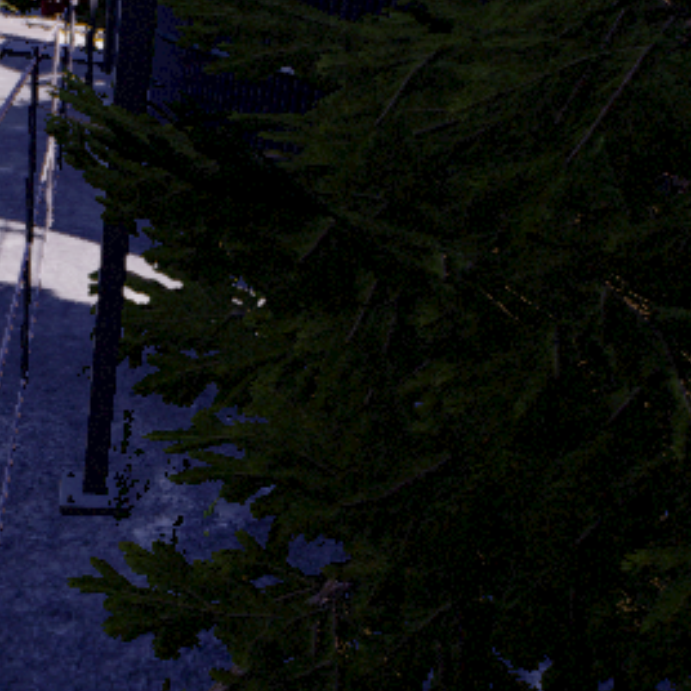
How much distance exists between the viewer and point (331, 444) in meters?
4.76

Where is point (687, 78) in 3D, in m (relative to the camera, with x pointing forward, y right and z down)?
(4.31, 1.58, -1.25)

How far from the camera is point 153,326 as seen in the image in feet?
21.8

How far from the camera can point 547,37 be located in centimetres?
481

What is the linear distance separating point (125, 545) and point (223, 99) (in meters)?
10.3

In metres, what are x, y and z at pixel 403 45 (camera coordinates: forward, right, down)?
(4.95, 0.29, -1.69)

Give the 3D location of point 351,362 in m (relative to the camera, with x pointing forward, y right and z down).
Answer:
(4.20, 0.01, 0.10)

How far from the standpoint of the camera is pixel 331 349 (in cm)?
424

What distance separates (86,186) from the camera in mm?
16016

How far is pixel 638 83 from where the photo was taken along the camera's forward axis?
166 inches

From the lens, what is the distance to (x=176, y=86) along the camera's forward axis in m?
14.1

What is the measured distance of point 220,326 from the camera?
673cm

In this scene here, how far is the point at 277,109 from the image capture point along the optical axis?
12.0 meters

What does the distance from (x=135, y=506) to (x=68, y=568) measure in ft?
3.15
